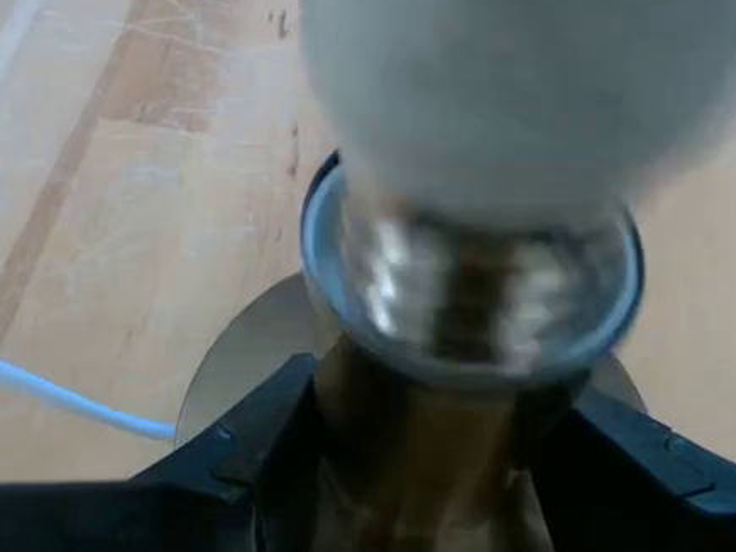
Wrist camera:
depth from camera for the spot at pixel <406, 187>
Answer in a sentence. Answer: The camera is 5.6 cm from the spot at pixel <406, 187>.
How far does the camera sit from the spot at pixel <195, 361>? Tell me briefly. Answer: 17.8 cm.
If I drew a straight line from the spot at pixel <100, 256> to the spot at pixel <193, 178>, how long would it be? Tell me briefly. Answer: About 4.4 cm.
